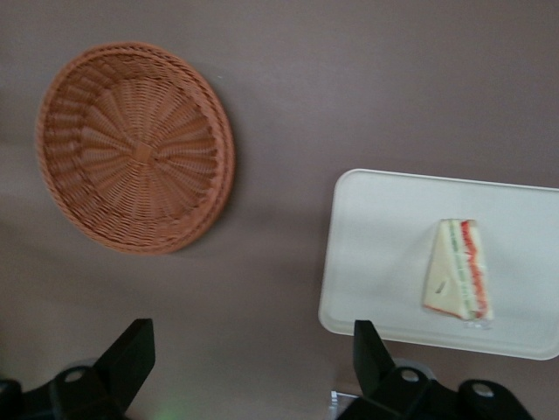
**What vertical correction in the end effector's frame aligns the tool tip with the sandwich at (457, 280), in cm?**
7.9 centimeters down.

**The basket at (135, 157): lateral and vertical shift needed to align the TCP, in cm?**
21.0 centimeters to the left, 7.9 centimeters up.

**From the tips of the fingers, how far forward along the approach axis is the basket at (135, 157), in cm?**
37.3 centimeters.

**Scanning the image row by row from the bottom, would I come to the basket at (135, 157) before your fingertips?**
No.

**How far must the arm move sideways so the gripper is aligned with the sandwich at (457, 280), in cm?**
24.3 centimeters to the right.

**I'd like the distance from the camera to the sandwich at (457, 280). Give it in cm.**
44.0 centimeters.

